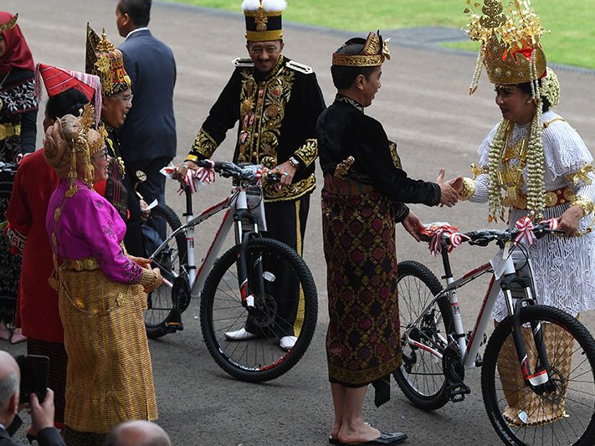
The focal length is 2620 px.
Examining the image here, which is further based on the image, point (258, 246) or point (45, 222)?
point (258, 246)

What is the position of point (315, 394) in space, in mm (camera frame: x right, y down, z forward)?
(96, 940, 14379)

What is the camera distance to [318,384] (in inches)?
577

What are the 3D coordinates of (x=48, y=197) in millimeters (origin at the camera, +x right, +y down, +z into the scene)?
(-1153, -120, 12159)

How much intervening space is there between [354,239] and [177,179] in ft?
9.77

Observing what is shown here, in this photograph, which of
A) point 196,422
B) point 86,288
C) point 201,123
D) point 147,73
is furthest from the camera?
point 201,123

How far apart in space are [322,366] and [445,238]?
256cm

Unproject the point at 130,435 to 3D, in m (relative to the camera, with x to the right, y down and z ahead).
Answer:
(-0.50, 0.64, 7.92)

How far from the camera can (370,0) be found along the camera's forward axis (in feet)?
147

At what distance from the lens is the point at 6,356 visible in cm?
849

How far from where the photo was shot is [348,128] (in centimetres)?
1235

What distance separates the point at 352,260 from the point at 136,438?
481 centimetres

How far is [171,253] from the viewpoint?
16.4 meters

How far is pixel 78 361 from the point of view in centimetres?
1163

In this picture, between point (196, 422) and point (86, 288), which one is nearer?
point (86, 288)

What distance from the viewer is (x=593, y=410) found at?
12.2 metres

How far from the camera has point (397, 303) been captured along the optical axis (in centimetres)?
1289

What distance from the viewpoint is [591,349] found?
1190 centimetres

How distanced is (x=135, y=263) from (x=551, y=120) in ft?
8.14

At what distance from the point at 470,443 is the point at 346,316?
947 mm

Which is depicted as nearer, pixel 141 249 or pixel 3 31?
pixel 141 249

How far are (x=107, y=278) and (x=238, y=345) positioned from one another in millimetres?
4350

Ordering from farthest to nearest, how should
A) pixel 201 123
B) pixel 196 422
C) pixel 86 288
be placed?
pixel 201 123, pixel 196 422, pixel 86 288
